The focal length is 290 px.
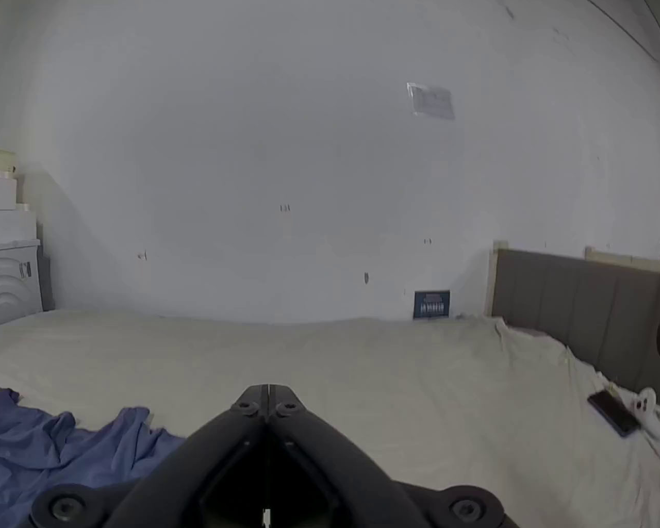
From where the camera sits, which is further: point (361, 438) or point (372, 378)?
point (372, 378)

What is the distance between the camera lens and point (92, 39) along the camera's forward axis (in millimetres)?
922

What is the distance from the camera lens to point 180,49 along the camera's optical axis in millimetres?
1009

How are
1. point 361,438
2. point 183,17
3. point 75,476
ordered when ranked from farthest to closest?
point 183,17 > point 361,438 > point 75,476

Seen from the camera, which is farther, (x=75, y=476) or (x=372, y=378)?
(x=372, y=378)

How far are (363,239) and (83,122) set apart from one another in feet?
4.939

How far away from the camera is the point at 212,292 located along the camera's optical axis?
3.772 ft

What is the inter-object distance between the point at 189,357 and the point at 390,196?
95.4cm

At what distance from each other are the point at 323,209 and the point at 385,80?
65.7 centimetres

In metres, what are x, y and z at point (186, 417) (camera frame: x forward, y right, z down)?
(0.459, -0.258, 0.298)

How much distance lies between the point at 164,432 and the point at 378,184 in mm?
1107

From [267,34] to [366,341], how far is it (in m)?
1.353

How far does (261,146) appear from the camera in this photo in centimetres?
110.8

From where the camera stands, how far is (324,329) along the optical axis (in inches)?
40.91

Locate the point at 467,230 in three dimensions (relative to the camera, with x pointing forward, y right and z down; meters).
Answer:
(1.232, 0.623, -0.143)

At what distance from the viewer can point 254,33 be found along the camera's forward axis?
40.89 inches

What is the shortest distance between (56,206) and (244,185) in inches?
41.39

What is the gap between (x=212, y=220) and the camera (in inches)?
44.12

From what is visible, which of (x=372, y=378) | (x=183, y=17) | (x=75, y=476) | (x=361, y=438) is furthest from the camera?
(x=183, y=17)

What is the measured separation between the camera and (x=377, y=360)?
0.794 meters

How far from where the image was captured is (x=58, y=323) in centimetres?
75.6

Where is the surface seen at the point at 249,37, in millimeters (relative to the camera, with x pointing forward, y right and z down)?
(1040, -310, -1041)
